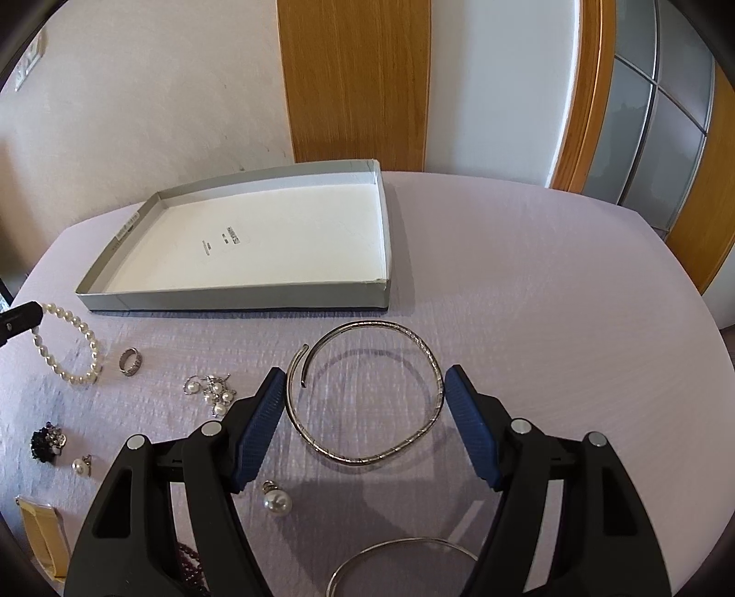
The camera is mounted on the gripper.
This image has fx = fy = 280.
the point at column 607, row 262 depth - 0.22 meters.
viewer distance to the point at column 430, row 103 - 0.26 meters.
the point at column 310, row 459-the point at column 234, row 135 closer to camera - The point at column 310, row 459.
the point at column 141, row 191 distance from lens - 0.34 meters.
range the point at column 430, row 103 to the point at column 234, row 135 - 0.25 meters.
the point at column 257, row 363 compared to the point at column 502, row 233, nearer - The point at column 257, row 363.
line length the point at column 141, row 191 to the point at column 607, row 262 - 0.67 meters.
